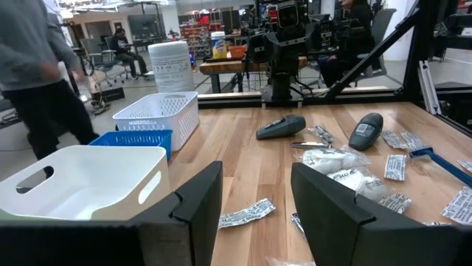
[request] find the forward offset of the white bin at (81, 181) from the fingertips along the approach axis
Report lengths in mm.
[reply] 263 millimetres.
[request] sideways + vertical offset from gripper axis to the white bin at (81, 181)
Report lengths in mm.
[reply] 283 millimetres left, 161 millimetres down.
